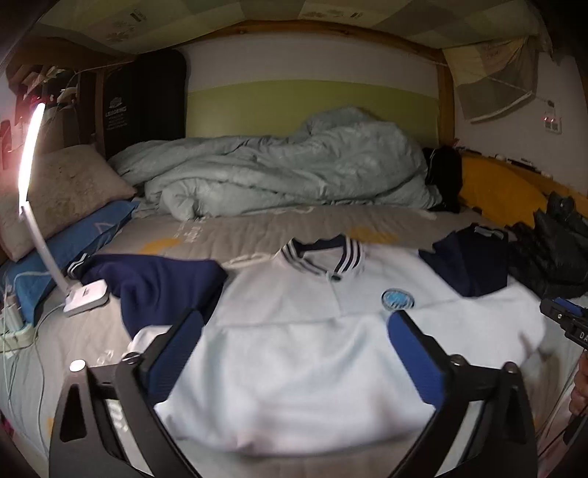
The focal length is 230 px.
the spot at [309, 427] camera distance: 16.3cm.
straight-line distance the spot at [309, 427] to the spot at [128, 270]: 44.0cm.
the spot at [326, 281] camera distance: 40.3cm.
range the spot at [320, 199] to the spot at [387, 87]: 82.0cm.
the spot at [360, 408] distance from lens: 18.1cm.
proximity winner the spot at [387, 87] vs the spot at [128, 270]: The spot at [128, 270].
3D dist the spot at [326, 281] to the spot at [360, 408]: 24.5cm.
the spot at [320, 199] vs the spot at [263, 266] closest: The spot at [263, 266].
